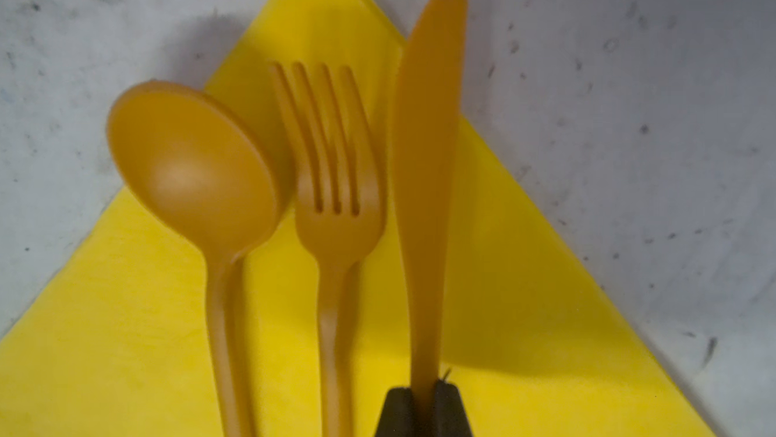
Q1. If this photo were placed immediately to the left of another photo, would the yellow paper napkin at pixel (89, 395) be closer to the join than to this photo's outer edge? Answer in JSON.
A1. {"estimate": "no"}

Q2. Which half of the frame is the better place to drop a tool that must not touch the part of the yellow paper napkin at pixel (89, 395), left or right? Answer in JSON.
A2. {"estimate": "right"}

